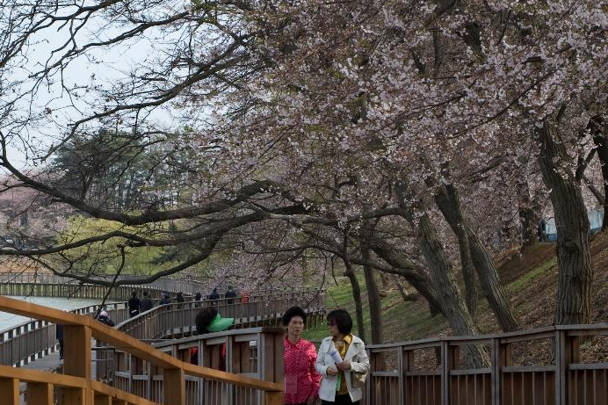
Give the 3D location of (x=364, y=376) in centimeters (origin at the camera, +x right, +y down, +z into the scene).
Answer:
(56, 163, 1186)

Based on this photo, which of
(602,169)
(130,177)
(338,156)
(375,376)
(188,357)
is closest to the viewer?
(188,357)

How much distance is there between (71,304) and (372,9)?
179ft

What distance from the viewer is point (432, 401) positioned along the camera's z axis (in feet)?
39.5

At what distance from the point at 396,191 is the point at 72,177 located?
490 centimetres

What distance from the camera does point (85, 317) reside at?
521 centimetres

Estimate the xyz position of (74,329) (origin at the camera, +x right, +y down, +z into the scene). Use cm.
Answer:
(-97, 54, 532)

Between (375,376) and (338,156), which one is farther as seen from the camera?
(338,156)

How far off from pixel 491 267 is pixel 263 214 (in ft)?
11.0

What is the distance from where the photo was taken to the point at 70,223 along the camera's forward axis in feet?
83.8

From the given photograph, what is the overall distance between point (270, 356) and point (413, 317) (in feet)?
94.2

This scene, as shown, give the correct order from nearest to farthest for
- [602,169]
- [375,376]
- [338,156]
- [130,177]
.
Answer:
1. [375,376]
2. [338,156]
3. [130,177]
4. [602,169]

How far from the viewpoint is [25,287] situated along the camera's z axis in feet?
228

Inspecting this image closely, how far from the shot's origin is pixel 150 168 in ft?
63.8

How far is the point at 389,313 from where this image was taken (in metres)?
42.6

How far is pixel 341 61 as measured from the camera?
1460cm

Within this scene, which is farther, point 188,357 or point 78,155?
point 78,155

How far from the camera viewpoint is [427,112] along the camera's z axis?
1352 centimetres

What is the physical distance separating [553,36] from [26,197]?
23.2 meters

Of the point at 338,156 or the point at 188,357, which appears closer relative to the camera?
the point at 188,357

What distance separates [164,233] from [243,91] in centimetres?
306

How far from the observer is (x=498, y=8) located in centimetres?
1447

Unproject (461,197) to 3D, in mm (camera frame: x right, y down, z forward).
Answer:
(3139, -105, 25157)
